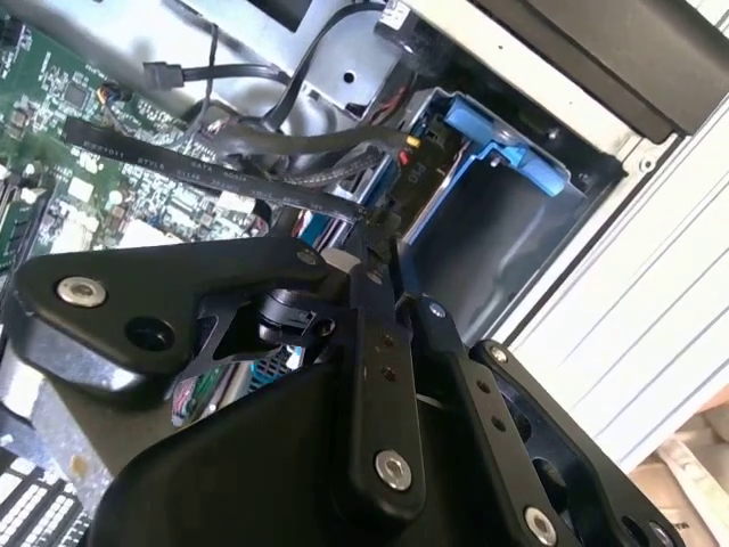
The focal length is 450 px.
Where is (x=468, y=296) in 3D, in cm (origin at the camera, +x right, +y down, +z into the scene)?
(4.9, 1.1, 20.8)

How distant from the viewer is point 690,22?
13.3cm

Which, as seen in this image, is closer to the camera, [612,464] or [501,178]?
[612,464]

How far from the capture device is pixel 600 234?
15.3 cm

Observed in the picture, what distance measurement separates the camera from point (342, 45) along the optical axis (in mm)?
191

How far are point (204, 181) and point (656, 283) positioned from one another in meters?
0.343

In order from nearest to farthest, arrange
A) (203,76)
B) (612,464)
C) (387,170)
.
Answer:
(612,464)
(387,170)
(203,76)

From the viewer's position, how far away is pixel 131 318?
0.230 feet

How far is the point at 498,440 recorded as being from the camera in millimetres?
77

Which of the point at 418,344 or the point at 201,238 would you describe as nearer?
the point at 418,344

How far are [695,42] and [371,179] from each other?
0.357ft

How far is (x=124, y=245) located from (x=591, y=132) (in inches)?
11.02

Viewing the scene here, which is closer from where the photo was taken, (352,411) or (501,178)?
(352,411)

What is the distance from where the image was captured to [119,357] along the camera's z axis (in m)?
0.064

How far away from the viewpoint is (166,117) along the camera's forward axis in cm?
27.6

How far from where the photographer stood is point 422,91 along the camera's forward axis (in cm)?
17.7

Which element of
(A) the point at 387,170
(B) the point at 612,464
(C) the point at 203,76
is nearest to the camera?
(B) the point at 612,464

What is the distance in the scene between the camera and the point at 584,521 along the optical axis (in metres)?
0.081

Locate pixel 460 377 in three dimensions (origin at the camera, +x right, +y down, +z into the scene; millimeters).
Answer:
(20, 21, 92)

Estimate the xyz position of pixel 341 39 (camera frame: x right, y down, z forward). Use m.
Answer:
(-0.009, -0.099, 0.190)

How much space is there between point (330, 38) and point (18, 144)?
22.1cm

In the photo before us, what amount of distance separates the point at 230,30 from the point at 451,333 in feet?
0.529
